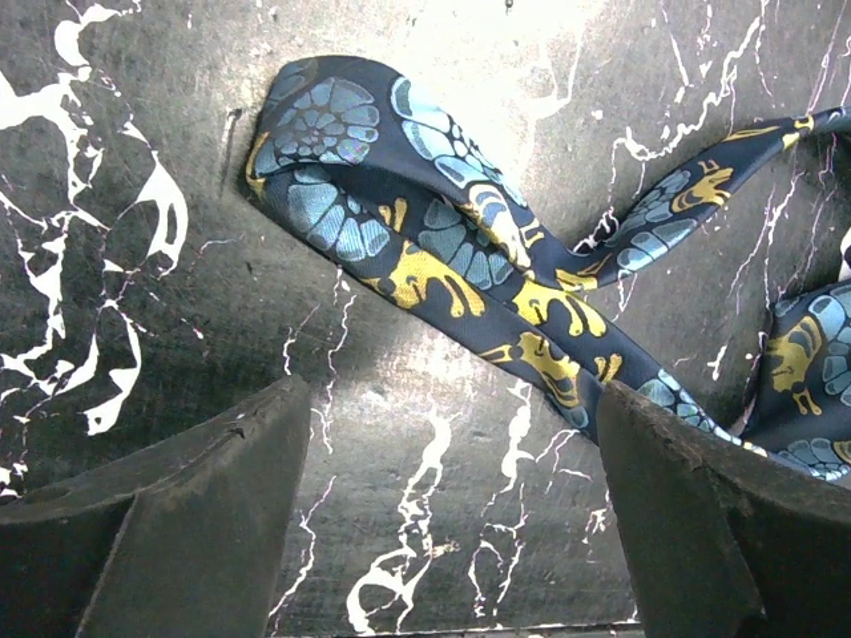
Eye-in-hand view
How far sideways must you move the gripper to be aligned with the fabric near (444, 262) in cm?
Roughly 0.3 centimetres to the left for the fabric.
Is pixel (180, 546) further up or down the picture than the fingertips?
In the picture, pixel (180, 546) appears further down.
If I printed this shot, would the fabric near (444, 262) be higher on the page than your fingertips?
Yes.
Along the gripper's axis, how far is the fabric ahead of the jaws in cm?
The fabric: 5.2 centimetres.
